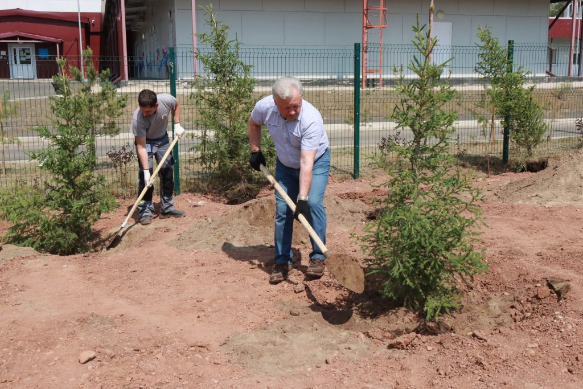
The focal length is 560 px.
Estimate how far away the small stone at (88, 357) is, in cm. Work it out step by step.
Opposite edges: (78, 361), (95, 352)
Actual span ≈ 12.9 cm
Span in the image = √((95 - 78)² + (361 - 352)²) = 19 px
Distance = focal length · actual span / span in the image = 560 · 12.9 / 19 = 380.2 cm
